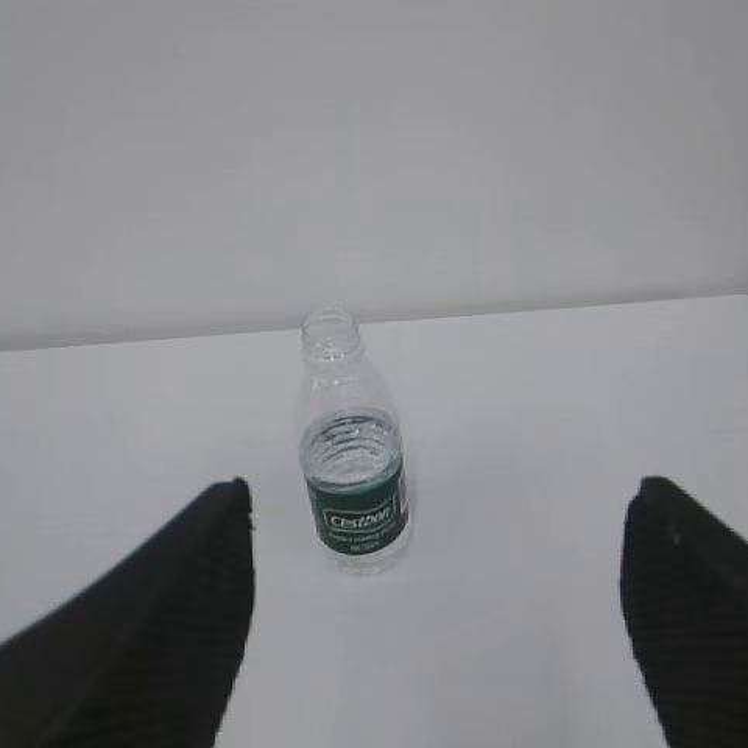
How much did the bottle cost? The photo can't tell me that.
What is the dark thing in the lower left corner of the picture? It looks like one of the gripper's fingers.
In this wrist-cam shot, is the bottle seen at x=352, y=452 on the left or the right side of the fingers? left
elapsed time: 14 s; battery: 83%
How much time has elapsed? 14 seconds.
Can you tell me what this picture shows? An open, clear plastic bottle with a green label stands on a white surface in front of a pale wall, with two dark gripper fingers reaching in from the lower corners.
